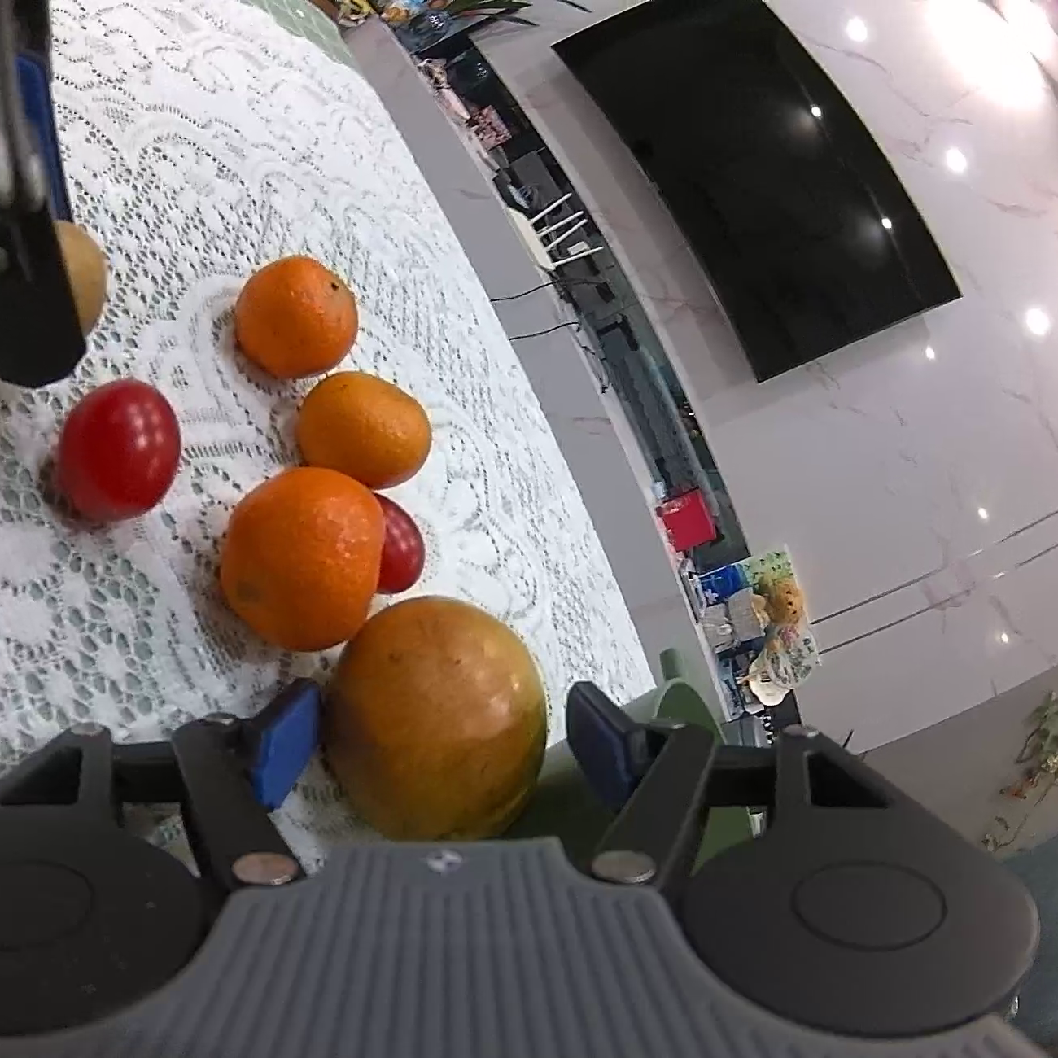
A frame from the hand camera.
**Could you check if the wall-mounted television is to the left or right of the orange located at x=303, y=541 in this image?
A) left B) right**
B

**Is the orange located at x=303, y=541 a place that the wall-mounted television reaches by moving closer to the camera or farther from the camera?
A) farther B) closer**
B

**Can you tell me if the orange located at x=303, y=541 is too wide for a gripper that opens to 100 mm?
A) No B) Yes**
A

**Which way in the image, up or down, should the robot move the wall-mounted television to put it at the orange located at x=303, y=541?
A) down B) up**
A

